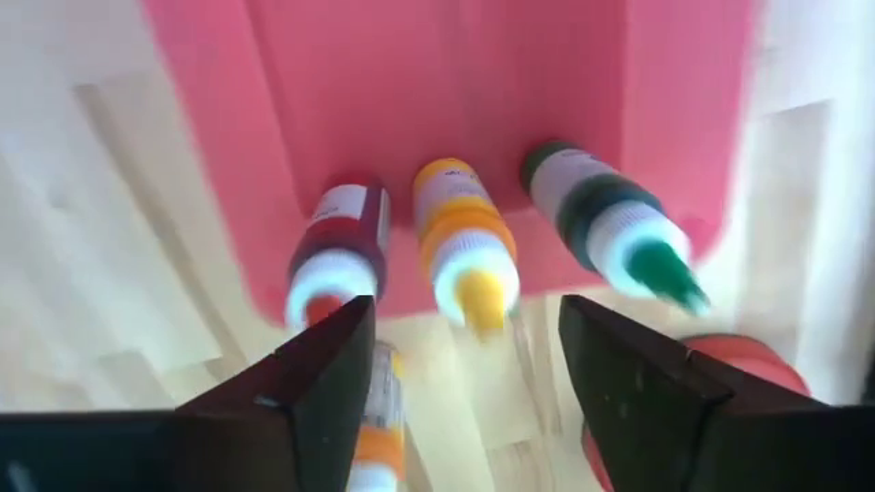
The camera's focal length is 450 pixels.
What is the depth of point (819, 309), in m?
0.277
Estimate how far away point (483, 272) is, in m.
0.137
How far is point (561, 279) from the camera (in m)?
0.255
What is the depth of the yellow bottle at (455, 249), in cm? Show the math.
True size: about 3.1 cm
Edge pixels: (423, 262), (509, 230)
Apparent size = sqrt((509 - 423)^2 + (262 - 230)^2) = 92 px
Depth = focal length * true size / apparent size = 450 * 3.1 / 92 = 15.2 cm
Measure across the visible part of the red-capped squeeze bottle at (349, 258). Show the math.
True size: about 3.2 cm
Edge pixels: (293, 255), (385, 260)
Apparent size = sqrt((385 - 293)^2 + (260 - 255)^2) = 92 px
